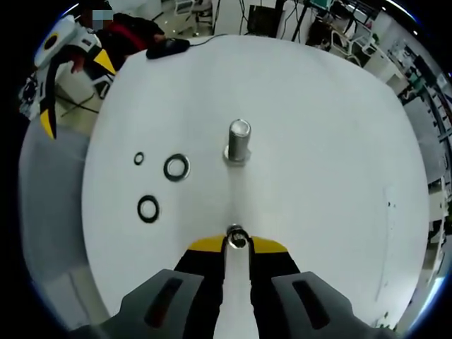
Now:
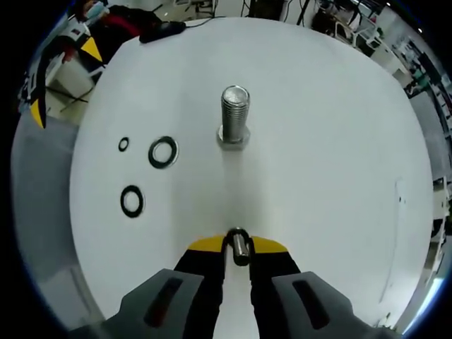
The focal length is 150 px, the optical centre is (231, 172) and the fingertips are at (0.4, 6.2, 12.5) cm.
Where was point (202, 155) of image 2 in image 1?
[210, 170]
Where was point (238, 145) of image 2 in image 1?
[241, 163]
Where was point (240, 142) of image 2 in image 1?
[242, 160]
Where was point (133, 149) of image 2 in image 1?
[148, 163]
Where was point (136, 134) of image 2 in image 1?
[150, 149]
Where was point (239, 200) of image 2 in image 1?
[241, 206]
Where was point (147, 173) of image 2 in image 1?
[163, 185]
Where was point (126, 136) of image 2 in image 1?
[140, 151]
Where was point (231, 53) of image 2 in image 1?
[234, 73]
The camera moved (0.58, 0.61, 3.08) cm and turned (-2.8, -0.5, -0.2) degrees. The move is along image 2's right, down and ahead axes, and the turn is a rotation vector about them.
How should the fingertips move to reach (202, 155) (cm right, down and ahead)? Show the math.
In image 1: (210, 170)
Lens distortion: small
Corrected for the turn = (210, 170) rotated by (2.8, 0.5, 0.2) degrees = (211, 163)
Parallax in x = 211 - 202 = 9 px, too small to triangulate
Depth by eye ~ 14.4 cm
Right of the camera = (x - centre x) * depth / focal length = (202 - 231) * 14.4 / 150 = -2.8 cm
Down from the camera = (y - centre y) * depth / focal length = (155 - 172) * 14.4 / 150 = -1.6 cm
Offset = (right, down, depth) - fingertips = (-2.8, -1.6, 14.4) - (0.4, 6.2, 12.5) = (-3.2, -7.8, 1.9) cm
Between the fingers? no
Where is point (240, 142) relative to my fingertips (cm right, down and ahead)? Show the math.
In image 1: (242, 160)
Lens distortion: small
Corrected for the turn = (242, 160) rotated by (2.8, 0.5, 0.2) degrees = (243, 153)
Parallax in y = 153 - 142 = 11 px
Pixels from centre = 153 - 172 = -19 px
Depth = (focal length * move down - pixels from centre * move ahead) / parallax = (150 * 0.61 - (-19) * 3.08) / 11 = (91.5 - (-58.52)) / 11 = 150.02 / 11 = 13.6 cm
Right of the camera = (x - centre x) * depth / focal length = (240 - 231) * 13.6 / 150 = 0.8 cm
Down from the camera = (y - centre y) * depth / focal length = (142 - 172) * 13.6 / 150 = -2.7 cm
Offset = (right, down, depth) - fingertips = (0.8, -2.7, 13.6) - (0.4, 6.2, 12.5) = (0.4, -8.9, 1.1) cm
Between the fingers? no
